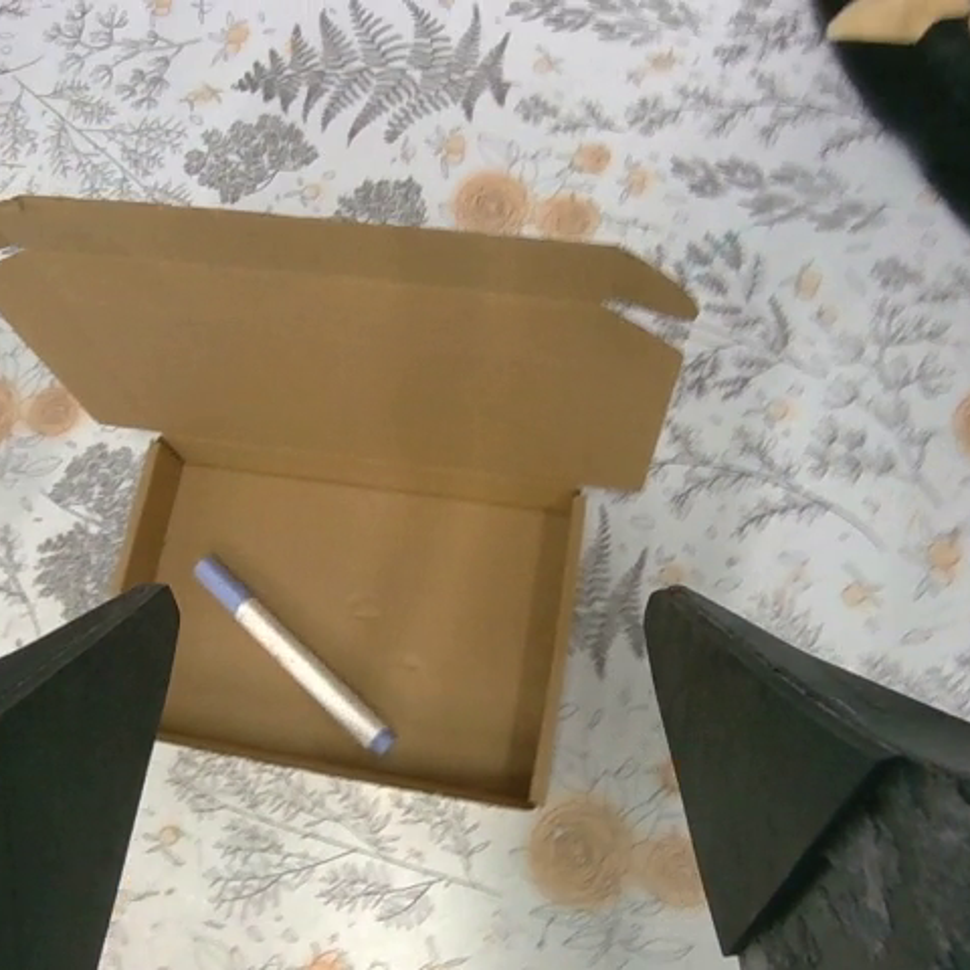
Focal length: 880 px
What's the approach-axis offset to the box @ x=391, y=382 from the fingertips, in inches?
6.1 inches

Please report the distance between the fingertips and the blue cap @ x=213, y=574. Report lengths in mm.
276 millimetres

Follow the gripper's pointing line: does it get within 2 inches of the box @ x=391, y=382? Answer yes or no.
no

